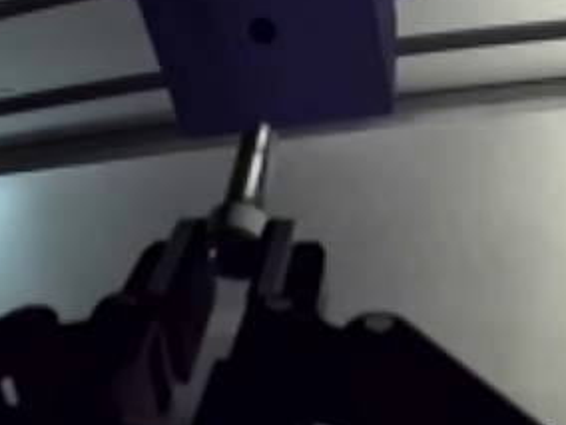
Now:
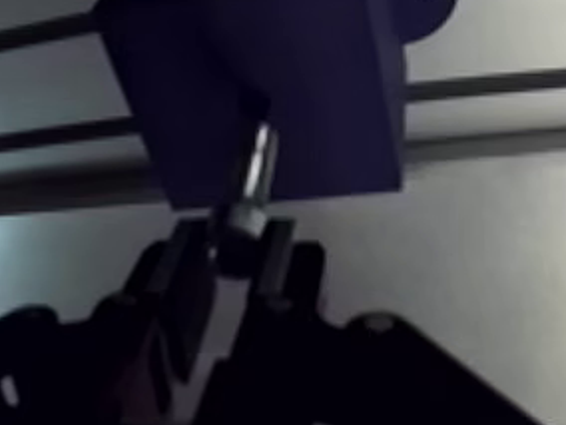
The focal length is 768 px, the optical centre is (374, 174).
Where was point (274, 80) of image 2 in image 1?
[281, 10]
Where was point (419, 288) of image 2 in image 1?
[411, 240]
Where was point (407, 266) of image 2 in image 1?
[400, 218]
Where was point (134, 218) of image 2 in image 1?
[144, 172]
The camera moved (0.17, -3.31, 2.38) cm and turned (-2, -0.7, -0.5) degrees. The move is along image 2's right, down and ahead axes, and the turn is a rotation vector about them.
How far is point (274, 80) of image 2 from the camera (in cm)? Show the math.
In image 1: (281, 10)
Lens distortion: small
With the camera's turn undone = (281, 10) rotated by (2, 0.7, 0.5) degrees = (291, -19)
Shift in y = -19 - 80 = -99 px
Pixels from centre = -19 - 174 = -193 px
Depth = (focal length * move down - pixels from centre * move ahead) / shift = (768 * (-3.31) - (-193) * 2.38) / (-99) = (-2542.08 - (-459.34)) / (-99) = -2082.74 / (-99) = 21.0 cm
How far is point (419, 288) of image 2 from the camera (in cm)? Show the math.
In image 1: (411, 240)
Lens distortion: small
With the camera's turn undone = (411, 240) rotated by (2, 0.7, 0.5) degrees = (420, 213)
Shift in y = 213 - 288 = -75 px
Pixels from centre = 213 - 174 = 39 px
Depth = (focal length * move down - pixels from centre * move ahead) / shift = (768 * (-3.31) - 39 * 2.38) / (-75) = (-2542.08 - 92.82) / (-75) = -2634.9 / (-75) = 35.1 cm
